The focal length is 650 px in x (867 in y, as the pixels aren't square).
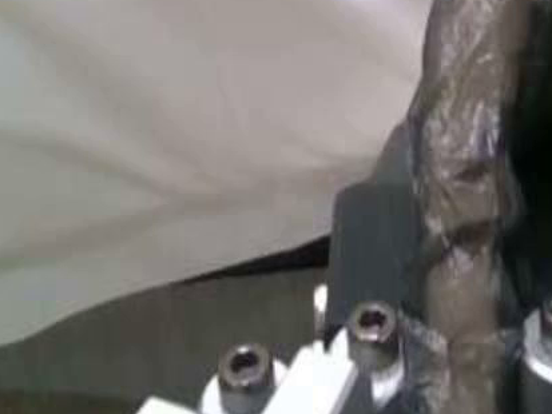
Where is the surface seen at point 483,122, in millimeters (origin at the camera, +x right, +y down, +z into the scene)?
(35, -11, 105)

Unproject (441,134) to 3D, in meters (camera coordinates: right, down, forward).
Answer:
(0.028, -0.009, 0.106)

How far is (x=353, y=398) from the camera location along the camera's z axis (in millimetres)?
91

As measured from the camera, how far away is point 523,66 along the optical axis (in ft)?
0.360

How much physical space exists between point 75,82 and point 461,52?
0.592 feet

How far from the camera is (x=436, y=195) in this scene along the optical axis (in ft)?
0.346

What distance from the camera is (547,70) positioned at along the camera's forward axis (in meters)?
0.121

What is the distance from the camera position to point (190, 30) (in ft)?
0.781

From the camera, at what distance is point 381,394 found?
9.9 cm

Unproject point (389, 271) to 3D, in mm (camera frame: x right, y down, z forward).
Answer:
(20, 8, 113)

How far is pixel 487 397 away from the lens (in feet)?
0.317

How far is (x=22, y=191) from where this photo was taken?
0.945 ft

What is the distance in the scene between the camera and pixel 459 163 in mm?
105
